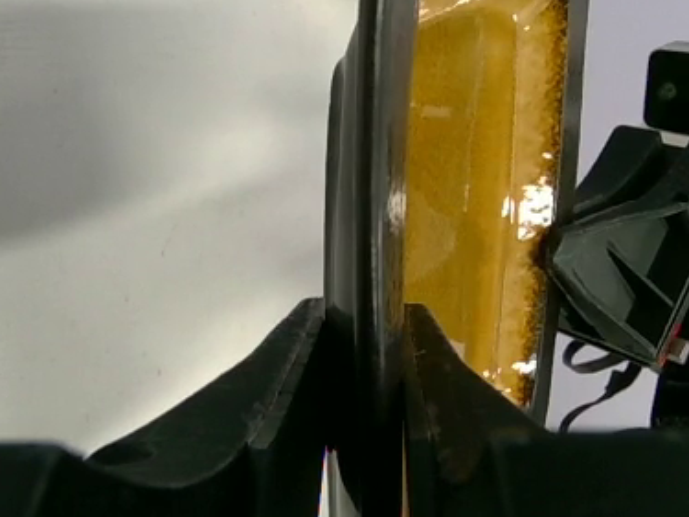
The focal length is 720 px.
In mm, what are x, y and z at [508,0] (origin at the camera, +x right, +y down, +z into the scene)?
(46, -73, 198)

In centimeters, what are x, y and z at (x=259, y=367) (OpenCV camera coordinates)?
(-1.2, 1.6, 10.6)

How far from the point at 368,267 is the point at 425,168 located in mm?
89

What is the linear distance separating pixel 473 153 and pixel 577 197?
8.1 cm

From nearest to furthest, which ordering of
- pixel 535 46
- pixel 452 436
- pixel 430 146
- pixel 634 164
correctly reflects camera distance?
pixel 452 436
pixel 430 146
pixel 535 46
pixel 634 164

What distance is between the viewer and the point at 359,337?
0.374 feet

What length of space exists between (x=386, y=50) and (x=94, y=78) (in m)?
0.29

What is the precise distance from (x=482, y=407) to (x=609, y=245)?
0.19 metres

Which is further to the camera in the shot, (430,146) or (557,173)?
(557,173)

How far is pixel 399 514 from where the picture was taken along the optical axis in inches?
4.57

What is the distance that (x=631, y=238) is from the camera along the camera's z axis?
273mm

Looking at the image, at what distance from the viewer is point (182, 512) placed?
0.154 feet

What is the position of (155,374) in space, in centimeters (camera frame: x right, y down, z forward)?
(-10.6, 6.5, 41.6)

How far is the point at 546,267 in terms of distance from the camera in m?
0.25

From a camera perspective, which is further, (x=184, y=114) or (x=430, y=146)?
(x=184, y=114)

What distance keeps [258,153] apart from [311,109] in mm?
77

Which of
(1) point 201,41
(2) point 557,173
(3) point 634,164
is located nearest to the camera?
(2) point 557,173

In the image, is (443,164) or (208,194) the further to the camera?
(208,194)

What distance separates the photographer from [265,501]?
0.07 meters

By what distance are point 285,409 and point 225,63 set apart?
1.266 feet

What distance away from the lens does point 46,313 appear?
347 millimetres

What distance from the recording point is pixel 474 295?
22.2cm

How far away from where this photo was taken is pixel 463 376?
0.329 ft
